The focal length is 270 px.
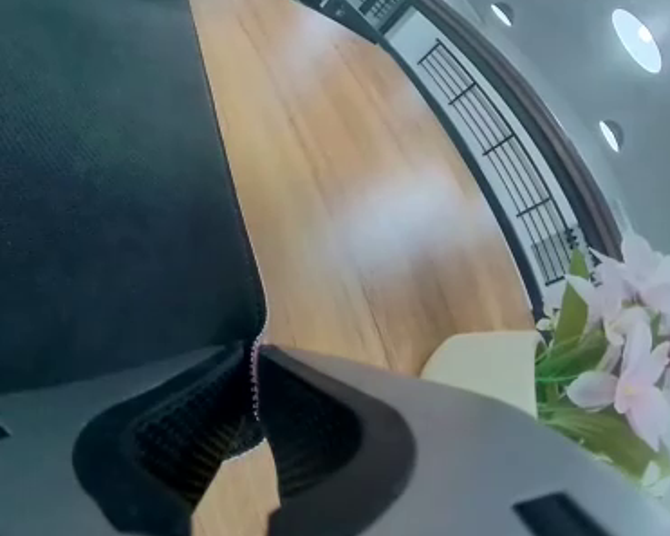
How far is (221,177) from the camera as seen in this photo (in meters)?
0.133

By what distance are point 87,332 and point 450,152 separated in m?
0.585

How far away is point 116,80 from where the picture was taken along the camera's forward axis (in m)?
0.094

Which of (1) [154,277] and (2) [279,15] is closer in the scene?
(1) [154,277]

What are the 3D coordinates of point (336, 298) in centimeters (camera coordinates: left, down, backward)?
(-0.1, 1.8, -17.0)

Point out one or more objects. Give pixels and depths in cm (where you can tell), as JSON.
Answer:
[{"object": "mat", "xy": [13, 161], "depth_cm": 6.0}, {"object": "flowers", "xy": [616, 329]}]

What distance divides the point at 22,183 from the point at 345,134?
0.256m

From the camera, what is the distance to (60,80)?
0.234 ft

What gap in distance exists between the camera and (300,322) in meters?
0.146

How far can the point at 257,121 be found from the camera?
0.171m

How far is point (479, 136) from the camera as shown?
4.813 metres

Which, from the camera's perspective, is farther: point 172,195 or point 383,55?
point 383,55

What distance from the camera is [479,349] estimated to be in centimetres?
20.0

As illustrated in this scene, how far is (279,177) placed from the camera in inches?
6.60

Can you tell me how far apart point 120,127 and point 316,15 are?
50.2cm

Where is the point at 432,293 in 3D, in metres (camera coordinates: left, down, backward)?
(-0.087, 0.024, -0.254)

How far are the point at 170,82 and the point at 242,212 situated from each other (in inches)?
3.72

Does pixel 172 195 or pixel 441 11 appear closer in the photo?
pixel 172 195
